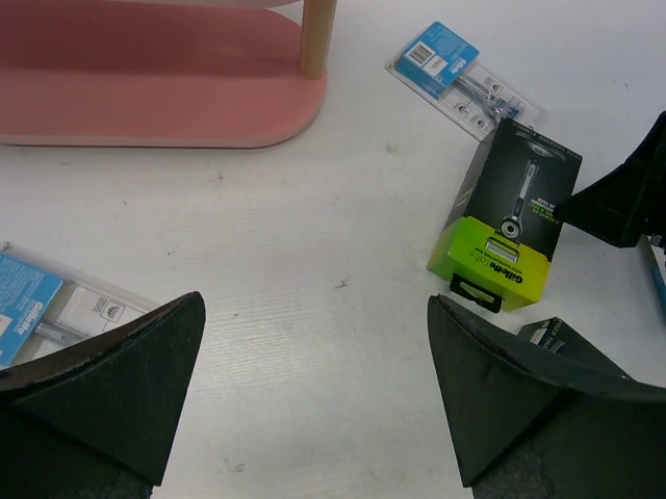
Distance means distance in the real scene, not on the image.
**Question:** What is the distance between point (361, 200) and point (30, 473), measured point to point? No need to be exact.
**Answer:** 391 mm

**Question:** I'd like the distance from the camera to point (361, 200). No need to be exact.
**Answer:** 438 mm

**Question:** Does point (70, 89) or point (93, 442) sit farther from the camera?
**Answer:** Point (70, 89)

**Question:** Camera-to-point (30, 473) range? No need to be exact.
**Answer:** 67 mm

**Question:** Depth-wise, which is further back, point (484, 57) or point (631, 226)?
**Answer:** Point (484, 57)

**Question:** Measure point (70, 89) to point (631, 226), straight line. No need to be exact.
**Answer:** 512 mm

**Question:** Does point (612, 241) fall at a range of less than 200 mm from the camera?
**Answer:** No

